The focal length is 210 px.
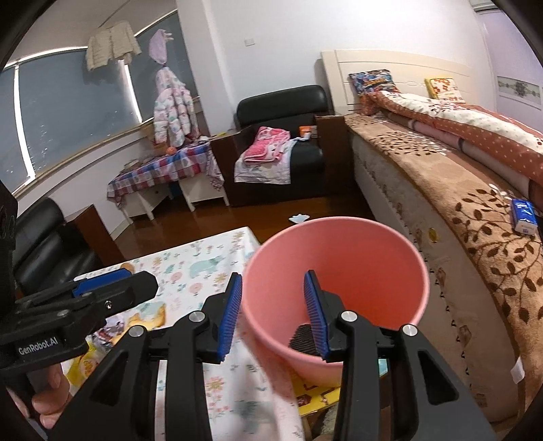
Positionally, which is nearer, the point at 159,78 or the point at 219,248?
the point at 219,248

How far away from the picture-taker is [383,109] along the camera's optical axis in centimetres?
114.1

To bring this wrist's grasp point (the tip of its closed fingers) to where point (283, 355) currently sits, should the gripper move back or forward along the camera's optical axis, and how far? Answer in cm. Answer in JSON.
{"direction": "forward", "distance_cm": 2.9}

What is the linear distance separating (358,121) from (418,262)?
1.270m

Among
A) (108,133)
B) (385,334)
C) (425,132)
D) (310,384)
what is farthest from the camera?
(108,133)

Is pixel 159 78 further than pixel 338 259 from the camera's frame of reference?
Yes

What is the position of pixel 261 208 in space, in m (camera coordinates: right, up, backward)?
(-0.079, 0.108, -1.487)

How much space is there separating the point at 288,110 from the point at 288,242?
158.0cm

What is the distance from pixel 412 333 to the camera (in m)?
0.061

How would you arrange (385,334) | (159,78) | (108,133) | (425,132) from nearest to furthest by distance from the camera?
(385,334) → (425,132) → (159,78) → (108,133)

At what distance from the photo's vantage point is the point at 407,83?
1256mm

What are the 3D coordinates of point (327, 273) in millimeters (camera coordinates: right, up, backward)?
(95, -86, -348)

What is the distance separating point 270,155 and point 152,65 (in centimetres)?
202.3

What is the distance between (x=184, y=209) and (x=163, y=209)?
37.1 cm

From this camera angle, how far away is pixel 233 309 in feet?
0.313

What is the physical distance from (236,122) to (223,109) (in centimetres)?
18.3

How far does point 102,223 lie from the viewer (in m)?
0.958

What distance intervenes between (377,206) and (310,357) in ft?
2.879

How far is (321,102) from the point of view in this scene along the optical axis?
1506mm

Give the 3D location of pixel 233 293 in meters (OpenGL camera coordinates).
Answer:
(-0.020, -0.035, -0.101)

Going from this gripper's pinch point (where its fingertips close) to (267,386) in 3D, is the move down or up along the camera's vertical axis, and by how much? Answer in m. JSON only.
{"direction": "down", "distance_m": 0.130}

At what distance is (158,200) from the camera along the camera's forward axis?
1.949 m

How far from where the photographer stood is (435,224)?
0.378 metres

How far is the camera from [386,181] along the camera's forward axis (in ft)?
2.307

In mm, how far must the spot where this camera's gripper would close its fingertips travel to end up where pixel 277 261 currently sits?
175

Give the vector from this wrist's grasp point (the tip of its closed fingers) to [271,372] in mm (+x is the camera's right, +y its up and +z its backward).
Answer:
(-3, -134, -66)

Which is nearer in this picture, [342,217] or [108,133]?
[342,217]
